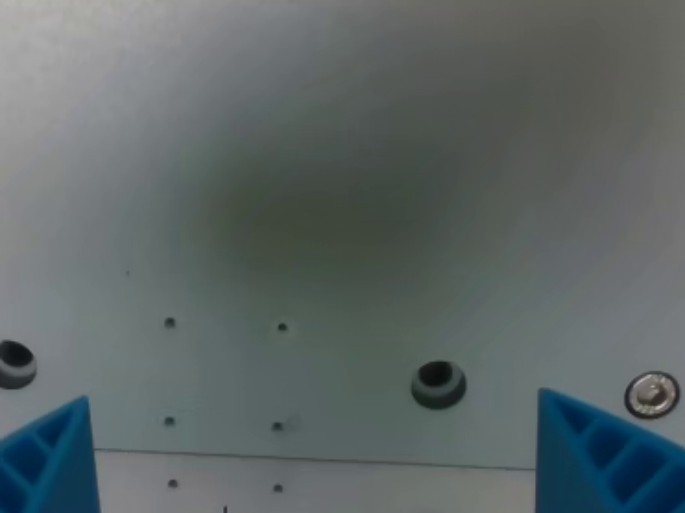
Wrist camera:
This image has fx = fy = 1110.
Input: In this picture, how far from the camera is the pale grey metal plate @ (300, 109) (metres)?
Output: 0.314 m.
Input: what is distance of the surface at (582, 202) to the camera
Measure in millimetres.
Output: 328 mm.
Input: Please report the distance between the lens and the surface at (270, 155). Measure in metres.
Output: 0.318 m.
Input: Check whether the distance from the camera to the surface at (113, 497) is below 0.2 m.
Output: No.
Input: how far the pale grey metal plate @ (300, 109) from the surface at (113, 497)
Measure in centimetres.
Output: 14.4 cm.
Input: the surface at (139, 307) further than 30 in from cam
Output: No.
